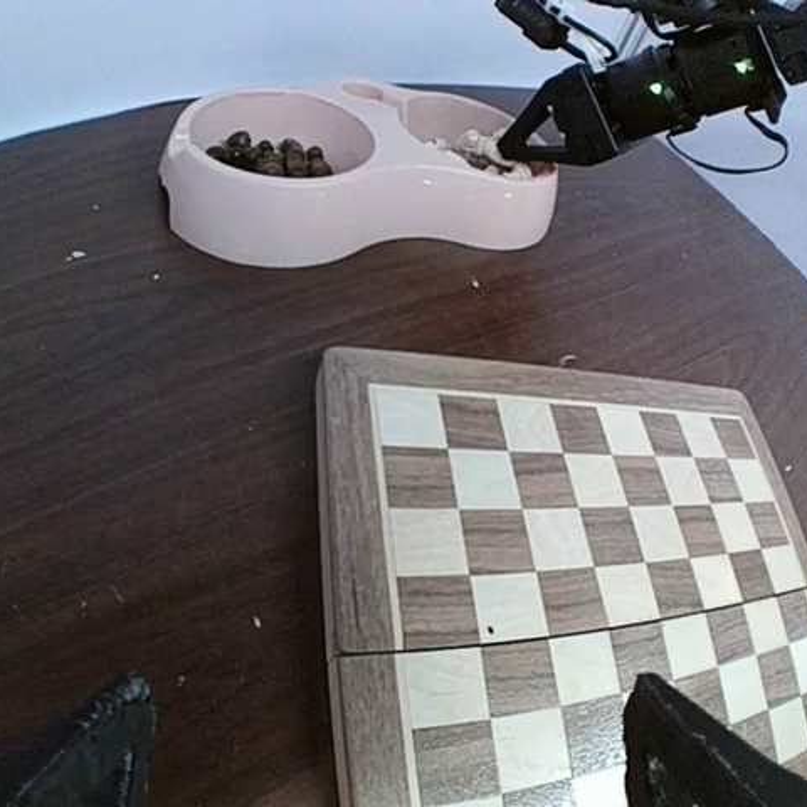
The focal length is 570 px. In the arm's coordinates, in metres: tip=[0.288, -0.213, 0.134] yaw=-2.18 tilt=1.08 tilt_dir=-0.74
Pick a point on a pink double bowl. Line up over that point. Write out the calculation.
Pink double bowl: at (394, 189)
Going straight down, the gripper lands at: (314, 749)
Gap right in the image ≈ 0.021 m
Gap up in the image ≈ 0.306 m
Image right, in the arm's axes = (cos(yaw), sin(yaw)) = (cos(-2.18), sin(-2.18)) = (-0.572, -0.820)
Image up, in the arm's axes = (-sin(yaw), cos(yaw)) = (0.820, -0.572)
Move = gap right * image right + gap up * image up = 0.021 * (-0.572, -0.820) + 0.306 * (0.820, -0.572) = (0.239, -0.192) m
Goal = tip + move = (0.288, -0.213) + (0.239, -0.192) = (0.527, -0.405) m
Distance to move = sqrt(0.239^2 + (-0.192)^2) = 0.307 m
Lined up to begin with (within 0.02 m)? 0.307 >= 0.02, so no
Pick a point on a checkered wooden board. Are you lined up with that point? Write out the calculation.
Checkered wooden board: at (491, 723)
Going straight down, the gripper lands at: (314, 749)
Gap right in the image ≈ 0.063 m
Gap up in the image ≈ 0.008 m
Image right, in the arm's axes = (cos(yaw), sin(yaw)) = (cos(-2.18), sin(-2.18)) = (-0.572, -0.820)
Image up, in the arm's axes = (-sin(yaw), cos(yaw)) = (0.820, -0.572)
Move = gap right * image right + gap up * image up = 0.063 * (-0.572, -0.820) + 0.008 * (0.820, -0.572) = (-0.029, -0.056) m
Goal = tip + move = (0.288, -0.213) + (-0.029, -0.056) = (0.259, -0.269) m
Distance to move = sqrt((-0.029)^2 + (-0.056)^2) = 0.063 m
Lined up (within 0.02 m)? 0.063 >= 0.02, so no
